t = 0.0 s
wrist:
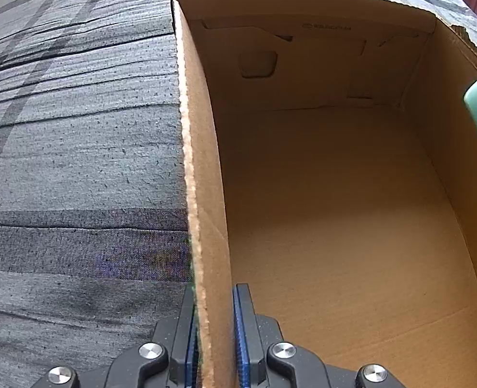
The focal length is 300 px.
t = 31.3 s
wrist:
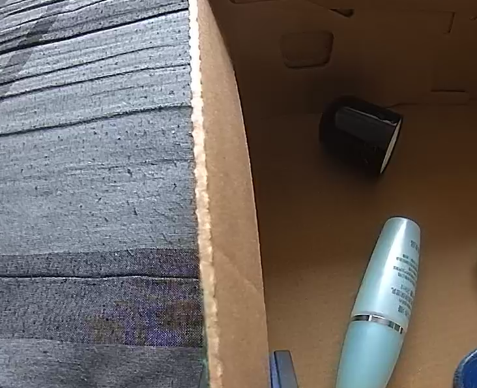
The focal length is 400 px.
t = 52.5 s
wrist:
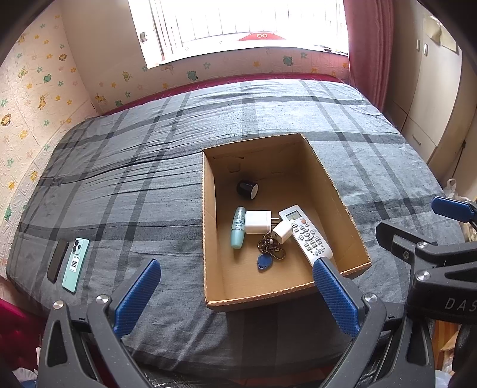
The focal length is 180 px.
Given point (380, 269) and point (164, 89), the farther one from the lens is point (164, 89).
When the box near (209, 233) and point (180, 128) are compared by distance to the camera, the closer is the box near (209, 233).
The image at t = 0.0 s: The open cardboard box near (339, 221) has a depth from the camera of 7.9 inches.
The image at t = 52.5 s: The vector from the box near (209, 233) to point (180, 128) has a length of 21.5 inches.
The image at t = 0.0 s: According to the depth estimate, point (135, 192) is 8.3 inches from the camera.
